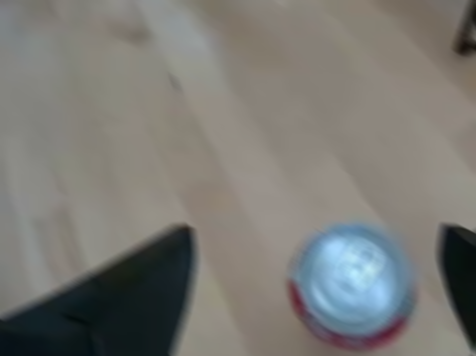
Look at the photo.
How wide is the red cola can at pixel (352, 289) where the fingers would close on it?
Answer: The width of the red cola can at pixel (352, 289) is 0.06 meters.
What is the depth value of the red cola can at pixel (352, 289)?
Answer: From the viewpoint of this photo, the red cola can at pixel (352, 289) is 0.19 meters away.
